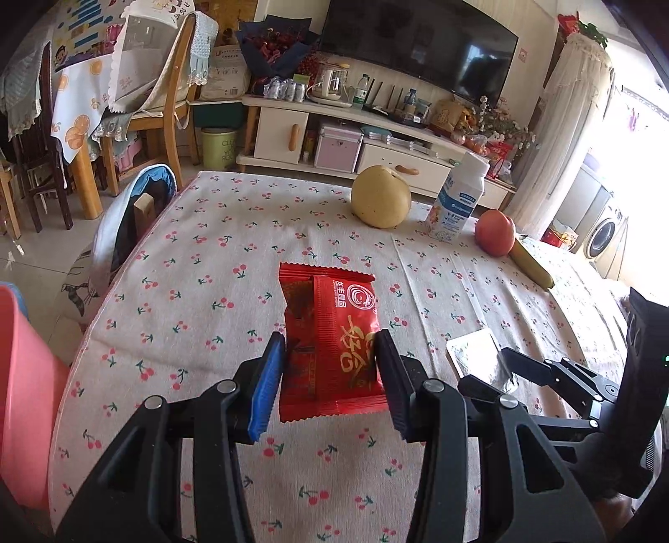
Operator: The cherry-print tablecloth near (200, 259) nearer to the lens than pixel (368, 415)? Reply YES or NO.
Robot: NO
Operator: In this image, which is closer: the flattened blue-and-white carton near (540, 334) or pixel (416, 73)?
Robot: The camera can't see the flattened blue-and-white carton from here.
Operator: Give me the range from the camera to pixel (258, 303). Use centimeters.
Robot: 21.3 cm
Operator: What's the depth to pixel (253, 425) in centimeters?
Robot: 6.3 cm
